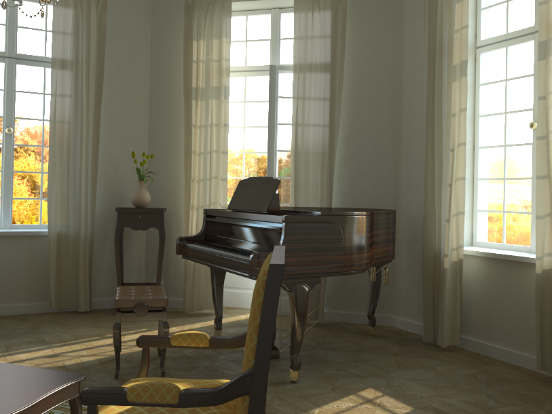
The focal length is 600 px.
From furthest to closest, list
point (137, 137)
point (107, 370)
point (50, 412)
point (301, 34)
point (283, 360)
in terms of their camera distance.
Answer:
point (137, 137) > point (301, 34) > point (283, 360) > point (107, 370) > point (50, 412)

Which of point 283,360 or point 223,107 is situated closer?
point 283,360

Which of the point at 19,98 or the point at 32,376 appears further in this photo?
the point at 19,98

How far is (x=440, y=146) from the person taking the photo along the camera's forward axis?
17.4ft

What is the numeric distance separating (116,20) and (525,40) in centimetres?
426

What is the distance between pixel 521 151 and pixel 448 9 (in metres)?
1.38

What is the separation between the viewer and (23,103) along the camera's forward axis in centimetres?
652

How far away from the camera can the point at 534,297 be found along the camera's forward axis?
463cm

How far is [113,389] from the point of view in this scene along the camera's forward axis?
1824mm

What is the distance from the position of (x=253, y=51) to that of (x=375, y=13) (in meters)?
1.48

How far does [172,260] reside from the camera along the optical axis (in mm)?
6793

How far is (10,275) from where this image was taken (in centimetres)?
622

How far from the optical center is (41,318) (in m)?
6.09

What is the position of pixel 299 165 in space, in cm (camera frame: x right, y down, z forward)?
(24, -42, 611)

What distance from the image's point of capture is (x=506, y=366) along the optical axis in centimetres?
473

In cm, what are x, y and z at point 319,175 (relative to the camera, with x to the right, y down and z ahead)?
(45, -33, 617)

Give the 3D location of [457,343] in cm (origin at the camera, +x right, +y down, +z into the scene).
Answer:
(152, 114, 509)

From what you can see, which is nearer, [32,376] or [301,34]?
[32,376]

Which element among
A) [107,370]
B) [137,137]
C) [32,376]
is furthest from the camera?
[137,137]

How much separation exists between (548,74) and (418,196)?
177cm

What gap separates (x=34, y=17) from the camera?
6539 mm

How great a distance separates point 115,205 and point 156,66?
5.37 ft

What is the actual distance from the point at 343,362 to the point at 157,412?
293cm
